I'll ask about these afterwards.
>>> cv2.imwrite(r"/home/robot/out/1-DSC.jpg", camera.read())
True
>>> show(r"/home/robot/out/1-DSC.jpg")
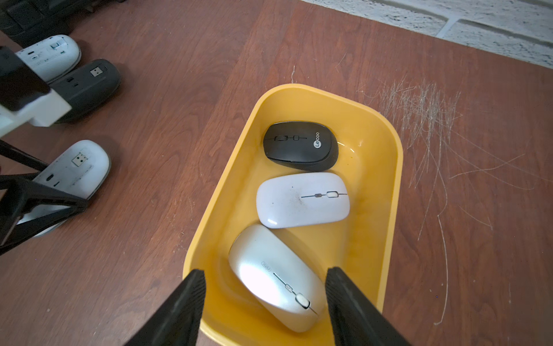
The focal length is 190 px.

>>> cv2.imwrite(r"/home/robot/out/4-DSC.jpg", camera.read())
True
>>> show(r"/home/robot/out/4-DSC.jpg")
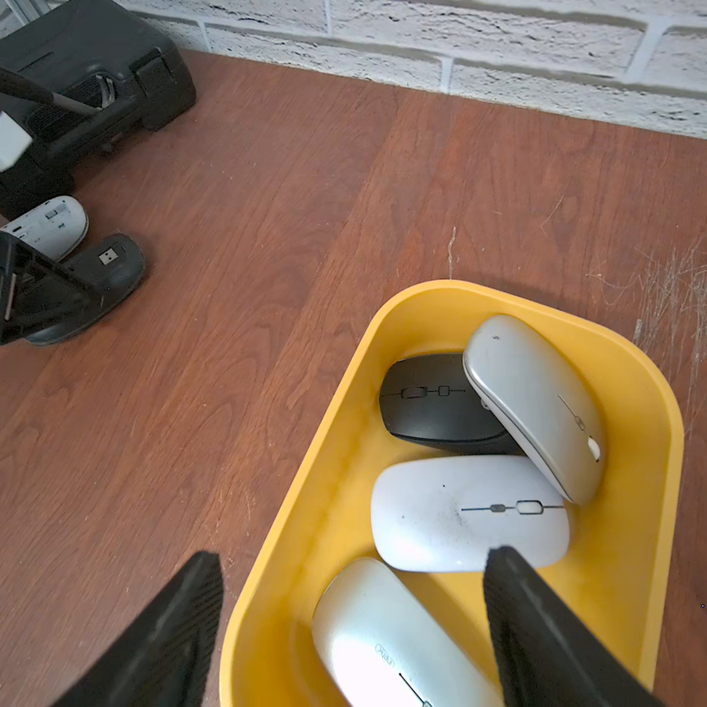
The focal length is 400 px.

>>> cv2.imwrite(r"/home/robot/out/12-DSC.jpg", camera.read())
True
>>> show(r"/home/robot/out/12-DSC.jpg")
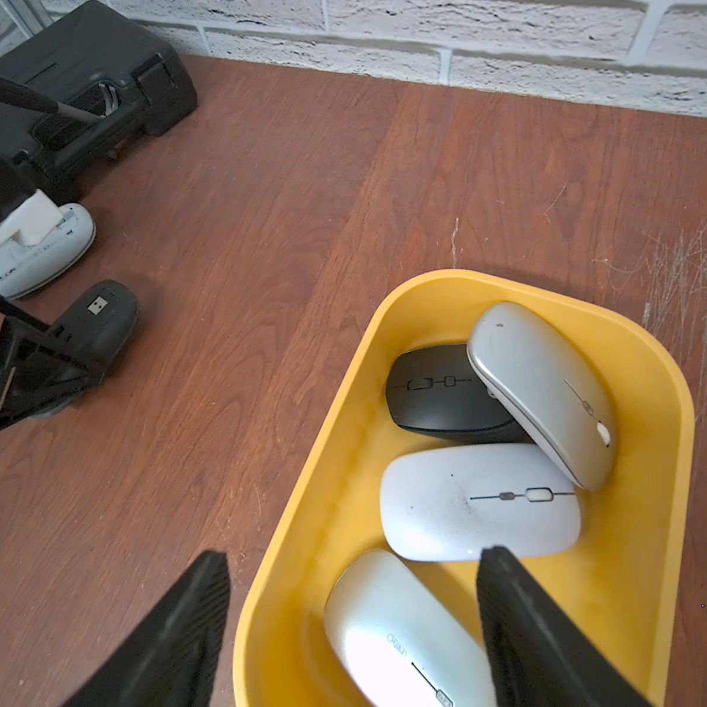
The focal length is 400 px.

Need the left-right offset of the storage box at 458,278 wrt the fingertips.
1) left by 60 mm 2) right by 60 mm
2)

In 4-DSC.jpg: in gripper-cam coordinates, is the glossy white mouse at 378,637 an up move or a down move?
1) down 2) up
1)

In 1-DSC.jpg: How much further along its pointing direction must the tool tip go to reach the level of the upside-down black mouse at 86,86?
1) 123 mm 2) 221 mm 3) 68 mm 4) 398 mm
2)

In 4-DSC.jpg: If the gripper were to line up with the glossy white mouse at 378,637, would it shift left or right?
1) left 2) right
2)

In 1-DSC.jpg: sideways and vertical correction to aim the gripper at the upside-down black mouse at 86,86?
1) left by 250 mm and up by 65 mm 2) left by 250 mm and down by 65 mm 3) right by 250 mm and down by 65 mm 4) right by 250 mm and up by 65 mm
1)

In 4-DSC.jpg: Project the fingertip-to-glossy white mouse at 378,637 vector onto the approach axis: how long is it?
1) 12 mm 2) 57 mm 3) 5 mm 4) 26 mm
2)

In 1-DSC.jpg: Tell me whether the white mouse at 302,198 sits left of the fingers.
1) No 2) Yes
1)

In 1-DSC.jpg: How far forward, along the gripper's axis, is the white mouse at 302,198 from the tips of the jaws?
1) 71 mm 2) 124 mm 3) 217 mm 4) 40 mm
2)

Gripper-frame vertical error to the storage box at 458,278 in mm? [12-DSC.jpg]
Up by 16 mm.

